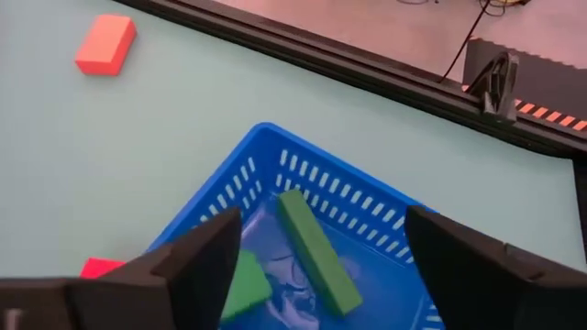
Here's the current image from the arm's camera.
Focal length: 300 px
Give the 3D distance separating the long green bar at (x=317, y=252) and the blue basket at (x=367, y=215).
Approx. 3.6cm

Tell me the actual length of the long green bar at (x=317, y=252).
Approx. 7.4cm

